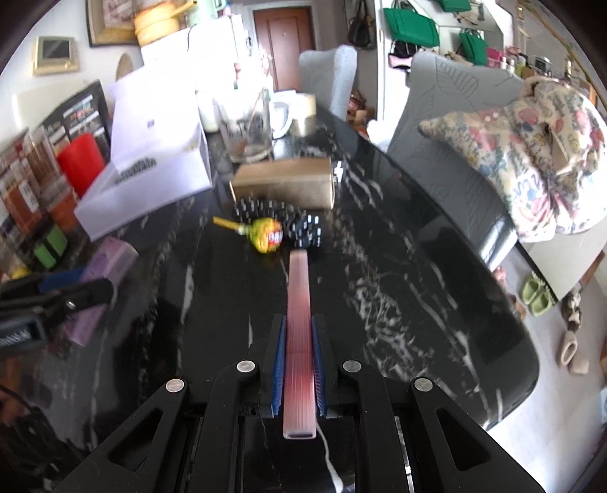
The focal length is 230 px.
[request] Quick one: the spot at pixel [331, 224] nearer the lens than the long pink bar located at [298, 303]? Return a boolean.
[reply] False
[request] If you measured from the camera, would the spot at pixel [138, 125] or the spot at pixel [377, 184] be closer?
[reply] The spot at pixel [377, 184]
[request] The spot at pixel [157, 190] or the spot at pixel [251, 295], farther from camera?
[reply] The spot at pixel [157, 190]
[request] Give me the depth of the spot at pixel [98, 229].
[reply] 25.6 centimetres
[request] How far back from the lens is the spot at pixel [466, 379]?
[reply] 10.9 centimetres
